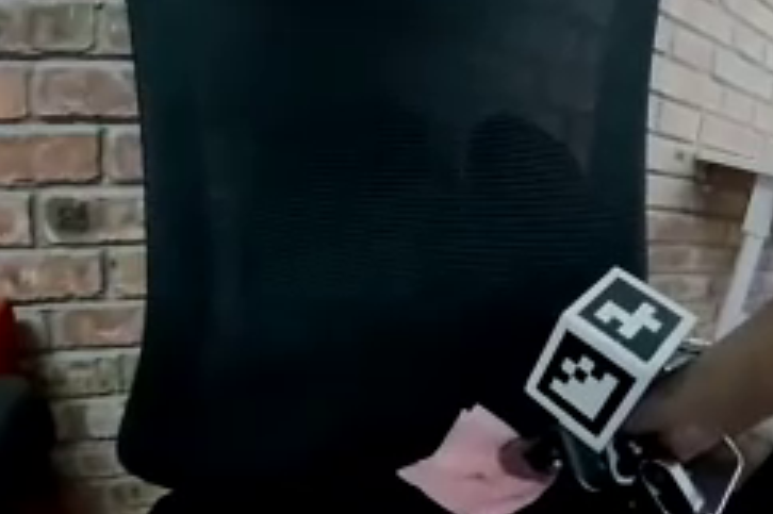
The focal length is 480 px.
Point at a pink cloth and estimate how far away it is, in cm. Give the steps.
Location: (461, 477)
Opposite edges: (444, 438), (514, 512)
Size in the image = √((514 - 444)² + (512 - 438)²) = 102 px
Real size ≈ 8.8 cm
Distance = focal length × real size / size in the image = 480 × 8.8 / 102 = 41.4 cm
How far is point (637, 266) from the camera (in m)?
0.451
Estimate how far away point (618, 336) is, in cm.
25.7
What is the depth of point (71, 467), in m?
0.491
